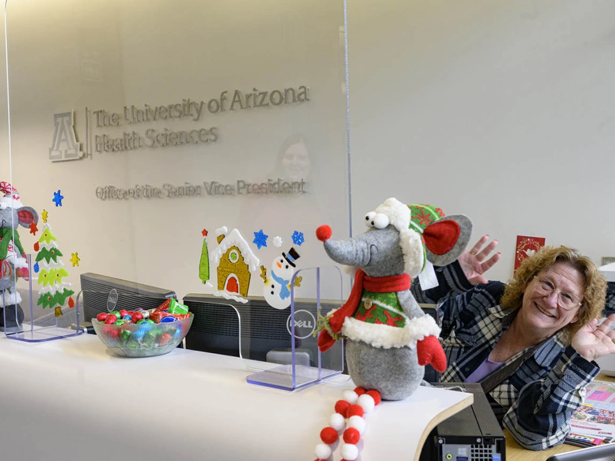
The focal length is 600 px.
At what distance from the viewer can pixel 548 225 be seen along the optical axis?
2995 mm

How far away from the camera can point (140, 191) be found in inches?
65.8

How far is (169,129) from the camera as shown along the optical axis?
159 cm

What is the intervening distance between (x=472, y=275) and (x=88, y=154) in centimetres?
128

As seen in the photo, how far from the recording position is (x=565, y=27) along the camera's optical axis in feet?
9.45

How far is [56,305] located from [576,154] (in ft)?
7.85

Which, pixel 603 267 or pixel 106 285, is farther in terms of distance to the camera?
pixel 603 267

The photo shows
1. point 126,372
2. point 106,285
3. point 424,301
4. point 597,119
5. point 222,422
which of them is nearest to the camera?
point 222,422

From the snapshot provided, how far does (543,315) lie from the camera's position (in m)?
1.87

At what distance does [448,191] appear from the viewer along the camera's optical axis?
324cm

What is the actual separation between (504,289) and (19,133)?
1768 mm

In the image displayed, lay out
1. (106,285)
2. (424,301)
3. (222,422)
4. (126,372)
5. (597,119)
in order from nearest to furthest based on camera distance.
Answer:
1. (222,422)
2. (126,372)
3. (106,285)
4. (424,301)
5. (597,119)

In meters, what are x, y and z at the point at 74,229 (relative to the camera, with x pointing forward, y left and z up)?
(1.85, 0.72, 0.00)

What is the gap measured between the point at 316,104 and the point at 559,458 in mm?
831

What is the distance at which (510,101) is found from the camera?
10.0ft

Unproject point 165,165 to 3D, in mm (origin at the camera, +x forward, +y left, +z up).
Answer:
(1596, 376, 172)

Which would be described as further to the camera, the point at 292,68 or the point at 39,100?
the point at 39,100

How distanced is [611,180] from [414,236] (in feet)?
7.39

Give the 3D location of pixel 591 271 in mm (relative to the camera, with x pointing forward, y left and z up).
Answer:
(1861, -875, -125)

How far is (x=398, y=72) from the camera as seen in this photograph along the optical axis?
11.1 ft

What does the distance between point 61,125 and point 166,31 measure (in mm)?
563

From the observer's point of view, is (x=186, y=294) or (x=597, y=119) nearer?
(x=186, y=294)

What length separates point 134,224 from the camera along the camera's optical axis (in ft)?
5.60
